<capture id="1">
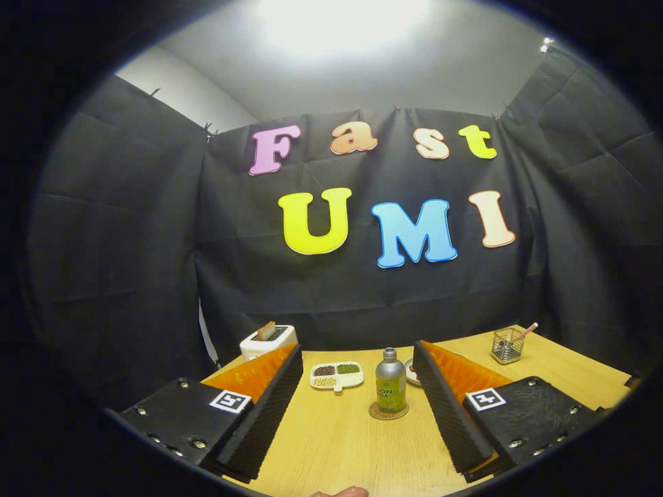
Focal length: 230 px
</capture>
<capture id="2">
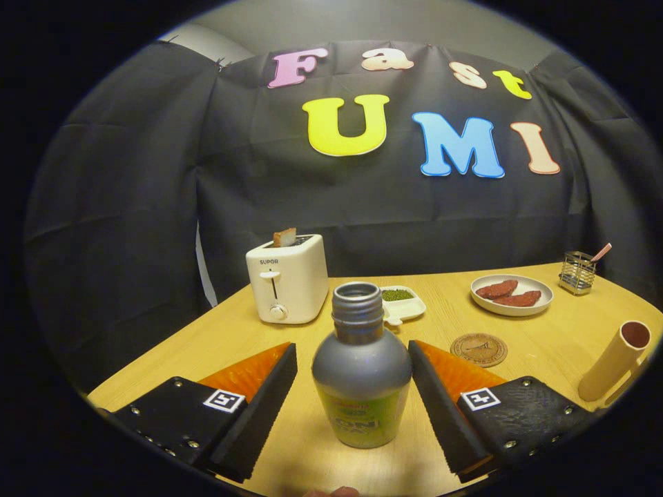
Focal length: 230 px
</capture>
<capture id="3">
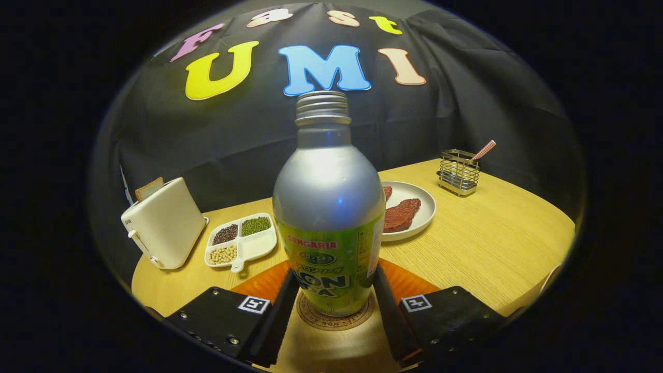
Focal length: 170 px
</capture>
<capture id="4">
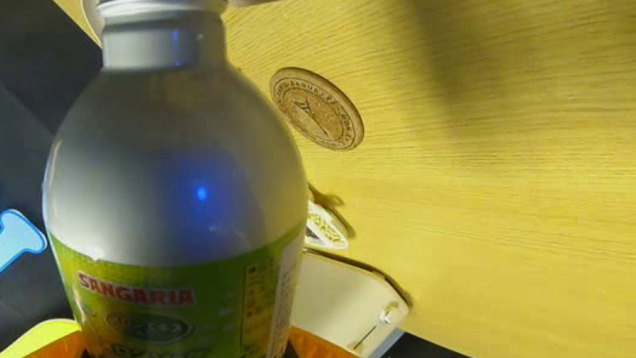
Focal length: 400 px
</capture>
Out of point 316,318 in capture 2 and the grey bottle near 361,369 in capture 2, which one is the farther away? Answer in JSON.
{"result": "point 316,318 in capture 2"}
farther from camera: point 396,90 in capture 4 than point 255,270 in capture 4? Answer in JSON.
{"result": true}
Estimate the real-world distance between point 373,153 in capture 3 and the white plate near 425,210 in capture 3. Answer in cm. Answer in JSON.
{"result_cm": 39.2}
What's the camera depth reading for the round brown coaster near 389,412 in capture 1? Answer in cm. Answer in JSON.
{"result_cm": 33.9}
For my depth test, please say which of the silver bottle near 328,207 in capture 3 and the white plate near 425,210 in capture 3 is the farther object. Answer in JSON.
{"result": "white plate"}
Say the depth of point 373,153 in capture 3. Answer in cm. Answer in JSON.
{"result_cm": 60.9}
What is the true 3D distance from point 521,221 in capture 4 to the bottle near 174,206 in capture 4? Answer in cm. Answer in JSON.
{"result_cm": 27.9}
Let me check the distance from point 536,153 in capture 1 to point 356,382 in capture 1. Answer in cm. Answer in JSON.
{"result_cm": 136.9}
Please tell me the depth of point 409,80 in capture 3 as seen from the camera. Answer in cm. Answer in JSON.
{"result_cm": 54.4}
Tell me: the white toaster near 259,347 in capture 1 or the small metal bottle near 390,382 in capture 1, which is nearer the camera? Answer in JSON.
{"result": "small metal bottle"}
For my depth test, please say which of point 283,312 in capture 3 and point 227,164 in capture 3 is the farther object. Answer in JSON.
{"result": "point 227,164 in capture 3"}
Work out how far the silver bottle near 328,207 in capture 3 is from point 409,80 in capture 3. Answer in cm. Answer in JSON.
{"result_cm": 81.8}
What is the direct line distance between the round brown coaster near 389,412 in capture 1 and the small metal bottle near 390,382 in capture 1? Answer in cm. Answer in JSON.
{"result_cm": 10.7}
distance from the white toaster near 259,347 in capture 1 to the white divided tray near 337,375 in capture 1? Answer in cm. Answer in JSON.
{"result_cm": 25.1}
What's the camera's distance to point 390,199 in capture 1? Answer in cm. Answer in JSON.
{"result_cm": 89.6}
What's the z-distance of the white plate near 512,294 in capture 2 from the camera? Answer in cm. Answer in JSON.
{"result_cm": 36.5}
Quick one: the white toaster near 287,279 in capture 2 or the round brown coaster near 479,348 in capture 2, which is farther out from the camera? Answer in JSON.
{"result": "white toaster"}
